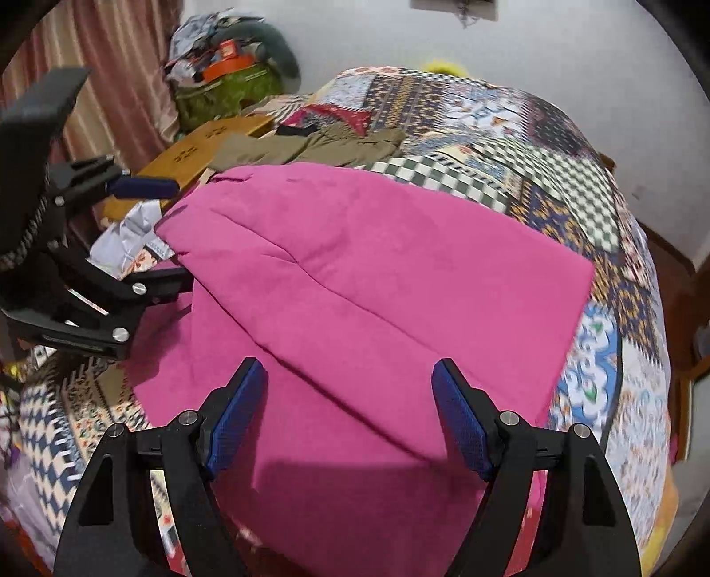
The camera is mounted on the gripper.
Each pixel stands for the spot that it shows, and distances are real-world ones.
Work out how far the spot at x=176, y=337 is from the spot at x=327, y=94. approx. 27.2 in
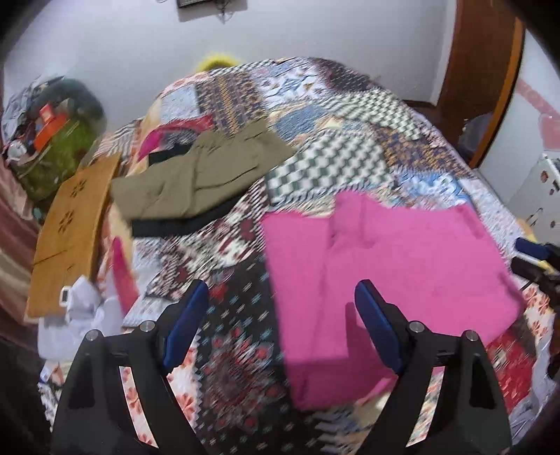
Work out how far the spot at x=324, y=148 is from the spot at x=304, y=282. approx. 8.3 in
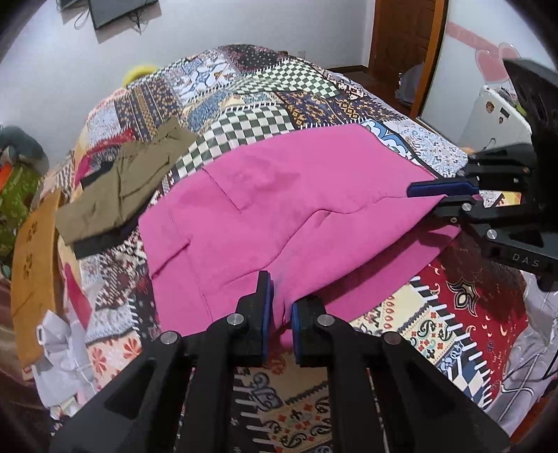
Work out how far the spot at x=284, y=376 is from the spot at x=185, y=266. approx. 4.1 in
